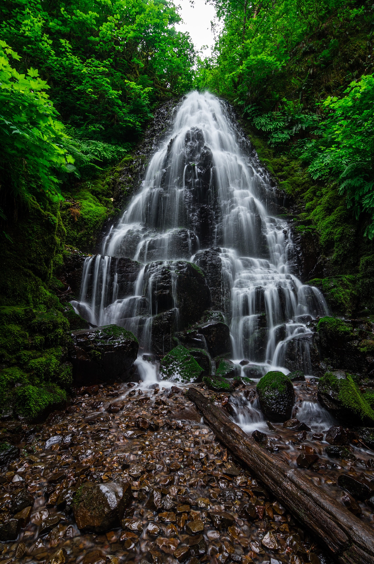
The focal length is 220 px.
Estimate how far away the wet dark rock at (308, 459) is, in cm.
303.8
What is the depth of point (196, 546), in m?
1.945
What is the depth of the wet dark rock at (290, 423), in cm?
392.0
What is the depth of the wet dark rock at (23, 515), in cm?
199.7
